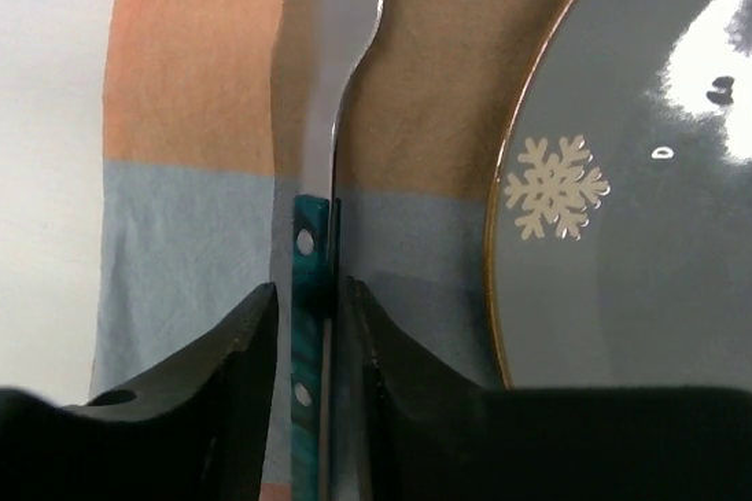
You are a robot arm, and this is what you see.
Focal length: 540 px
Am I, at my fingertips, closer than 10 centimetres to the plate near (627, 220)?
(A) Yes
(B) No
(A) Yes

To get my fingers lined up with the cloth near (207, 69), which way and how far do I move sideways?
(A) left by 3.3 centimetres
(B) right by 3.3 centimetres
(A) left by 3.3 centimetres

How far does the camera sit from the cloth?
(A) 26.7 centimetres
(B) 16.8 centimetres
(B) 16.8 centimetres

